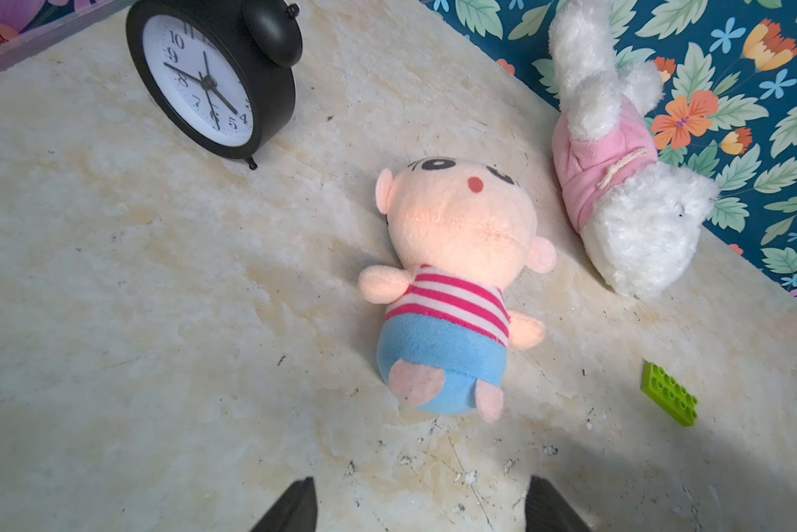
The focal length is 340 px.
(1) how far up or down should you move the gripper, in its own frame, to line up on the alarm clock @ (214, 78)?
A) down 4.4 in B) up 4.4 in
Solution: B)
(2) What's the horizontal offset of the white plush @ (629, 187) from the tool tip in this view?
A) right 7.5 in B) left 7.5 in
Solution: A)
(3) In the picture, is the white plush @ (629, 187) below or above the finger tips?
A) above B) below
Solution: A)
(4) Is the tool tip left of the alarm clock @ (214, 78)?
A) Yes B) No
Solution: B)
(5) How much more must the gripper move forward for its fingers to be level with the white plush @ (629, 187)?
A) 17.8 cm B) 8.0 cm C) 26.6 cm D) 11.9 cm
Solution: C)
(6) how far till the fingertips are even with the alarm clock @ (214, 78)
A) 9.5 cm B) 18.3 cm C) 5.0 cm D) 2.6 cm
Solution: B)
